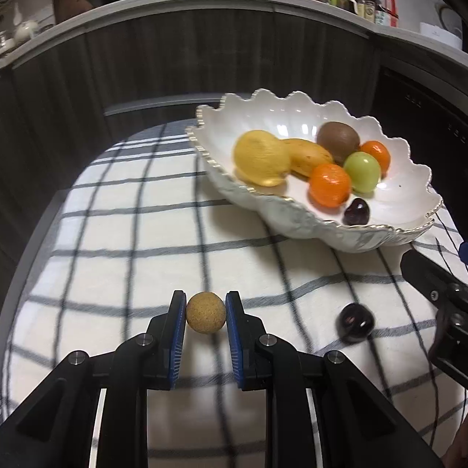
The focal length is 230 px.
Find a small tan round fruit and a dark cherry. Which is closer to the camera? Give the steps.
Small tan round fruit: at (206, 313), depth ≈ 11.2 cm
Dark cherry: at (357, 210), depth ≈ 17.5 cm
Depths: 11.2 < 17.5
Closer to the camera: small tan round fruit
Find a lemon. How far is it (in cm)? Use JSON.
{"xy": [261, 156], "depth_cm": 19.1}
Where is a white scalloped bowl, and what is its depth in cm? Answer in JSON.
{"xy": [387, 215], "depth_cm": 19.0}
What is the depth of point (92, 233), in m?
0.210
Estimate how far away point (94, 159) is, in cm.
82.4
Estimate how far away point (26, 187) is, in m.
0.719
